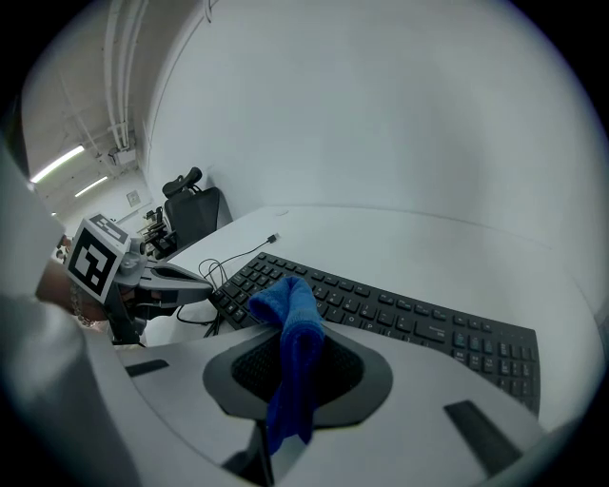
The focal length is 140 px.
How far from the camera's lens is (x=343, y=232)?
0.333m

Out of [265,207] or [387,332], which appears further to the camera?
[265,207]

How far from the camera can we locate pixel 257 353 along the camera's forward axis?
6.3 cm

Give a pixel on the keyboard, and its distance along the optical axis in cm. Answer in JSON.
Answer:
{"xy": [409, 315], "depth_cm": 12.1}

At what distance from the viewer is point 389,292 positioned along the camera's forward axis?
0.149 meters

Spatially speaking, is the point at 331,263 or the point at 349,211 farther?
the point at 349,211

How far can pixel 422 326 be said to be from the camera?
10.6 centimetres

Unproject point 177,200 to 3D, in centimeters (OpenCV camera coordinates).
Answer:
(-97.4, -37.1, 88.0)

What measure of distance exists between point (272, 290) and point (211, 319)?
0.504 ft

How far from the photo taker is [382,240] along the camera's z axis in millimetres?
278

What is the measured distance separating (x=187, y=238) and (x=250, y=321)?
110.7cm

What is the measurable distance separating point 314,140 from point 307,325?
0.510 m

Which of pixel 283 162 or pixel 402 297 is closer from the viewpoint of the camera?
pixel 402 297

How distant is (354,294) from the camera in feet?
0.525

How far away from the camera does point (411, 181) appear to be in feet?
1.039

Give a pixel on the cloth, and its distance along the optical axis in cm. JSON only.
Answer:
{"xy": [292, 328], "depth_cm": 7.8}

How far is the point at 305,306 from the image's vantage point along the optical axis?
9.8 cm

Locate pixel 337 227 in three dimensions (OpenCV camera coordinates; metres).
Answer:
(0.089, -0.051, 0.358)

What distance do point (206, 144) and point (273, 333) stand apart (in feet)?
3.516
